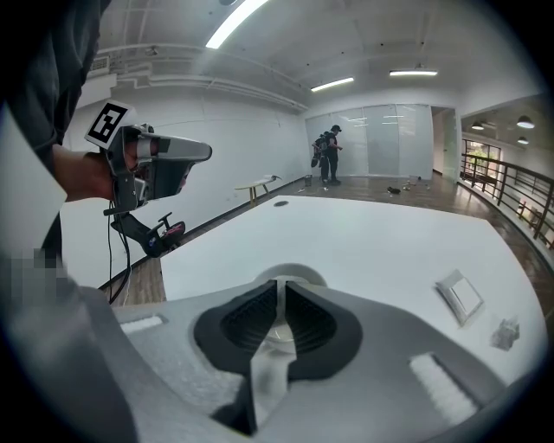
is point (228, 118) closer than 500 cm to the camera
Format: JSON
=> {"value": true}
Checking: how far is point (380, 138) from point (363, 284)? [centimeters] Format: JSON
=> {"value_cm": 471}
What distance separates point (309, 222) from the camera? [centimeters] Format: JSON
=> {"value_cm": 36}
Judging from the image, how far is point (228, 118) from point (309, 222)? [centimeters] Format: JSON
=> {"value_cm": 313}
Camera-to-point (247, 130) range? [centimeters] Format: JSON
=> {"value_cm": 266}
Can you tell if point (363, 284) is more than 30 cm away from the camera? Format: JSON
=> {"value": false}
